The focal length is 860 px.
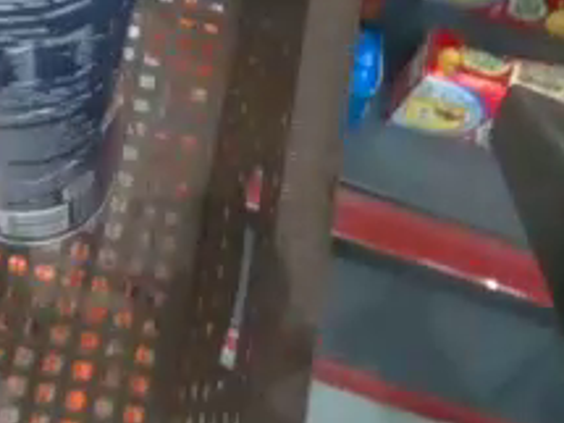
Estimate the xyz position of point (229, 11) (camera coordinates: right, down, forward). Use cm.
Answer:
(-2.3, -8.7, 37.3)

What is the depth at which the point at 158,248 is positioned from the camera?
0.34 metres

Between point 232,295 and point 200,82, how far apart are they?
10.9cm

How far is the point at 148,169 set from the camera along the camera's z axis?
0.35 metres

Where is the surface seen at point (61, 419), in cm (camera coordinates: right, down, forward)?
(-8.3, 7.8, 32.0)

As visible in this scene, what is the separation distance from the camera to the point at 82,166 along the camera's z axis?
26.7cm

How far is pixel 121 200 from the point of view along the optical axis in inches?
13.51

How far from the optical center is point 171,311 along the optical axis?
337 mm

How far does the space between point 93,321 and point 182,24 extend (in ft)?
0.43

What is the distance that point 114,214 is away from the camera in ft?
1.12

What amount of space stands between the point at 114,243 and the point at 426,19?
0.42 m

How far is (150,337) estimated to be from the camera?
13.12 inches

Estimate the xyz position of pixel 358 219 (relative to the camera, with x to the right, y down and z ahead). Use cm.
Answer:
(5.6, 0.5, 70.4)

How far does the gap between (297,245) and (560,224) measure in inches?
6.17

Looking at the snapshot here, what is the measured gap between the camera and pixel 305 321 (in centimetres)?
26.4

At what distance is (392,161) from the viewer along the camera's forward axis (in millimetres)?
709
